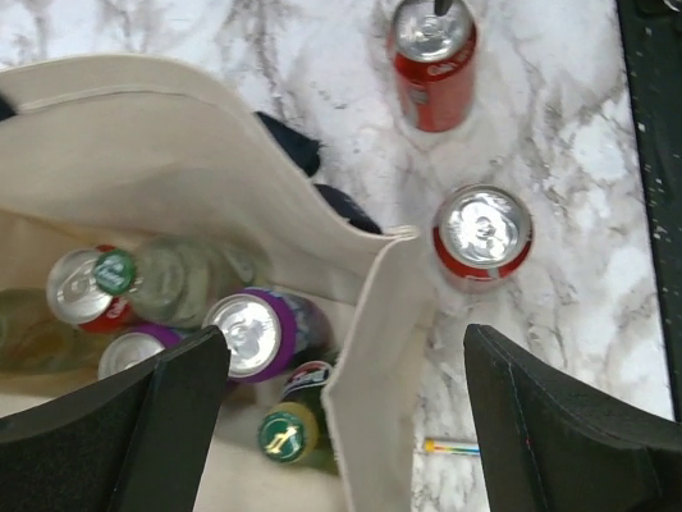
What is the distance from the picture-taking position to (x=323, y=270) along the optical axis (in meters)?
0.439

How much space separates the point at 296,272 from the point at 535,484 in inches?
14.65

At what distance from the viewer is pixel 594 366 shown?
15.11 inches

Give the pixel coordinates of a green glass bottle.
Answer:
(186, 274)

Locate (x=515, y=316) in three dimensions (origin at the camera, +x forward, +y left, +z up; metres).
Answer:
(0.404, -0.143, -0.050)

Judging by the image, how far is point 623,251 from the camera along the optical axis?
39.4 cm

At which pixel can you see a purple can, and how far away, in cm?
[252, 332], 32.9 cm

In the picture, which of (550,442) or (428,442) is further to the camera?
(428,442)

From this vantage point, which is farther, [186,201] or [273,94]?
[273,94]

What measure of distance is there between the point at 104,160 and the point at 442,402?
0.303m

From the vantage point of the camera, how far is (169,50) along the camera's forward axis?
1.709ft

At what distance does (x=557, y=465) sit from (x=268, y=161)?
0.198 meters

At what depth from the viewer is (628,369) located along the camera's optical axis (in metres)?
0.378

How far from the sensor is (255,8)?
50.8 cm

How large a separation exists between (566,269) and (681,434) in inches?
14.28

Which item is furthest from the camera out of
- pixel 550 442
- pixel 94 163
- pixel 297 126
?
pixel 297 126

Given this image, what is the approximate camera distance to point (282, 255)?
0.447 m

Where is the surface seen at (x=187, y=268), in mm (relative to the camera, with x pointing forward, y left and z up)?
(336, 101, -8)

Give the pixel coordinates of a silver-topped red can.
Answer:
(77,291)

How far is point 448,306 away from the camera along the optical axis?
41.7cm
